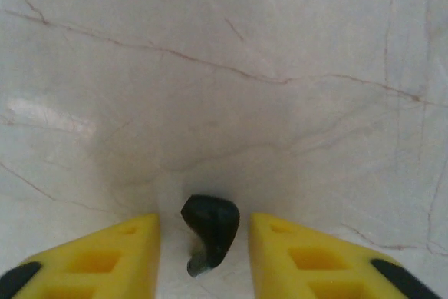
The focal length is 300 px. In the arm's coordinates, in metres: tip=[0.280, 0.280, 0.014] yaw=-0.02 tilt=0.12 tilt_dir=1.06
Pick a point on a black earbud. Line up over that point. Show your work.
Black earbud: pixel (210, 230)
Spot straight below the gripper: (203, 229)
Offset right in the image ≈ 0.002 m
Offset up in the image ≈ 0.007 m
Image right, in the arm's axes = (cos(yaw), sin(yaw)) = (cos(-0.02), sin(-0.02)) = (1.000, -0.020)
Image up, in the arm's axes = (-sin(yaw), cos(yaw)) = (0.020, 1.000)
Move = offset right · image right + offset up · image up = 0.002 · (1.000, -0.020) + 0.007 · (0.020, 1.000) = (0.002, 0.007) m
Target = tip + move = (0.280, 0.280) + (0.002, 0.007) = (0.282, 0.287) m
Distance to move = √(0.002² + 0.007²) = 0.007 m
Already lined up (within 0.02 m)? 0.007 < 0.02, so yes
